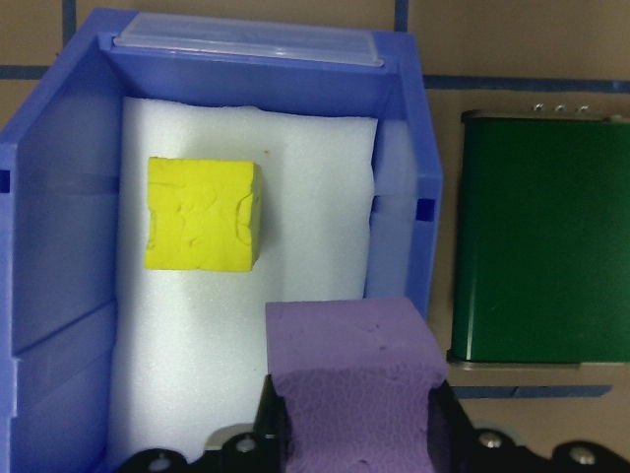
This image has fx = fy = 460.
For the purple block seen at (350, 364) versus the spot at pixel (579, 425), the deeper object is the spot at pixel (579, 425).
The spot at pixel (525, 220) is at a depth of 11.0 inches.
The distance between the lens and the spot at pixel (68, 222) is 9.9 inches.
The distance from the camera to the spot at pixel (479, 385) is 14.3 inches.
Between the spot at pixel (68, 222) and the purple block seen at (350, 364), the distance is 7.6 inches.
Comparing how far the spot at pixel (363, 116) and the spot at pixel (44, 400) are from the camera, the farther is the spot at pixel (363, 116).
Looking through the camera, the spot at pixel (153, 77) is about 11.2 inches away.
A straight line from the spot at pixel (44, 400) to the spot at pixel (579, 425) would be 15.1 inches long.
